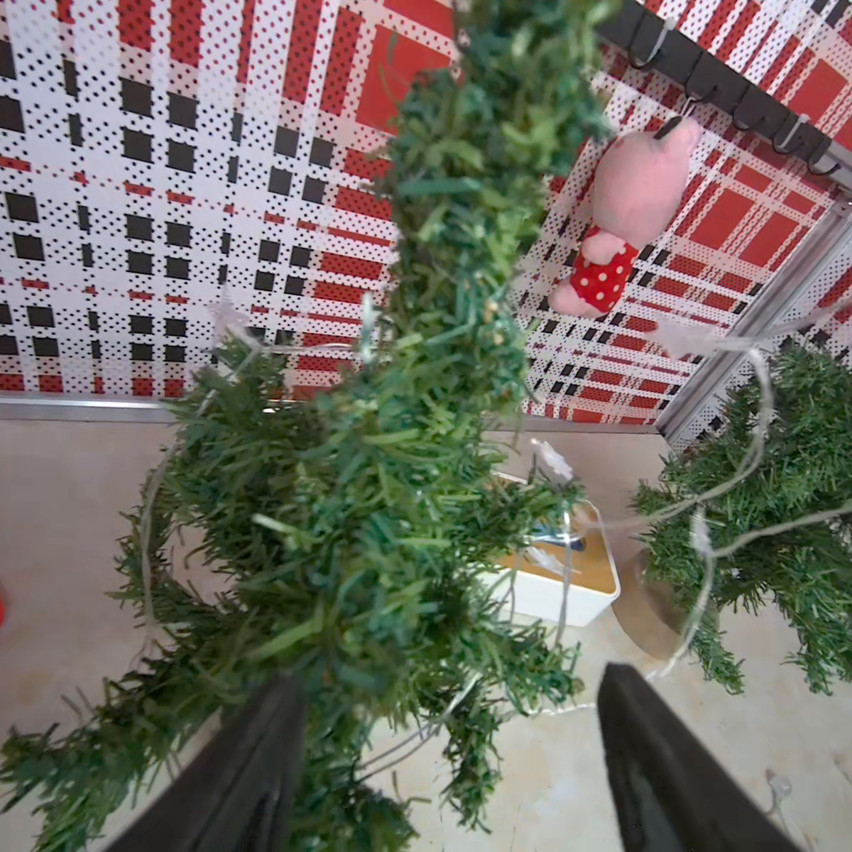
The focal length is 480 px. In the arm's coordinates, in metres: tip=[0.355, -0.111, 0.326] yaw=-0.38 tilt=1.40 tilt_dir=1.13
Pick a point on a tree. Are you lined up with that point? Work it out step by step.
Tree: at (837, 575)
Going straight down, the gripper lands at: (357, 815)
Error right in the picture ≈ 0.380 m
Error up in the picture ≈ 0.195 m
Picture right, in the arm's axes = (cos(yaw), sin(yaw)) = (cos(-0.38), sin(-0.38)) = (0.929, -0.371)
Picture up, in the arm's axes = (-sin(yaw), cos(yaw)) = (0.371, 0.929)
Move = error right × picture right + error up × picture up = 0.380 × (0.929, -0.371) + 0.195 × (0.371, 0.929) = (0.425, 0.040) m
Target = tip + move = (0.355, -0.111) + (0.425, 0.040) = (0.780, -0.071) m
Length of the move = √(0.425² + 0.040²) = 0.427 m
Lined up (within 0.02 m)? 0.427 ≥ 0.02, so no
